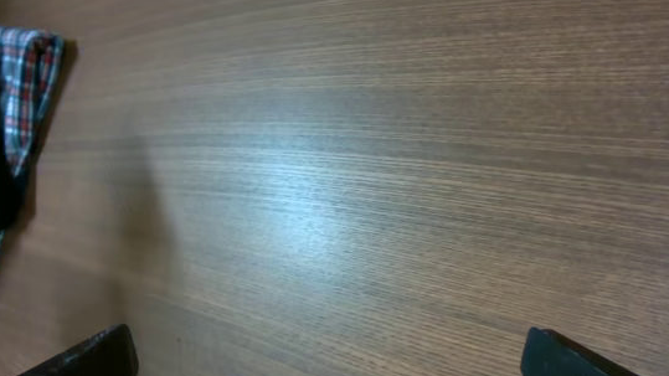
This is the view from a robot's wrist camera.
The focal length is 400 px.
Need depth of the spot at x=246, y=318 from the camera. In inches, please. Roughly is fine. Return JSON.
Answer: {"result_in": 13}
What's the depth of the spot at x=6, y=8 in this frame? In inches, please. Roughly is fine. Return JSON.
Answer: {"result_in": 27}
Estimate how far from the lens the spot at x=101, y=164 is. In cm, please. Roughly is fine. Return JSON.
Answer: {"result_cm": 46}
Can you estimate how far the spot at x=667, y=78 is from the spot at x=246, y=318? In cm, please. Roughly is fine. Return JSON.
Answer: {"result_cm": 33}
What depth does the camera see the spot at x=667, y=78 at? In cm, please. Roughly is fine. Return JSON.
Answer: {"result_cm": 22}
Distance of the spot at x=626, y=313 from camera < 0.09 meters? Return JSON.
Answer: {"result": false}
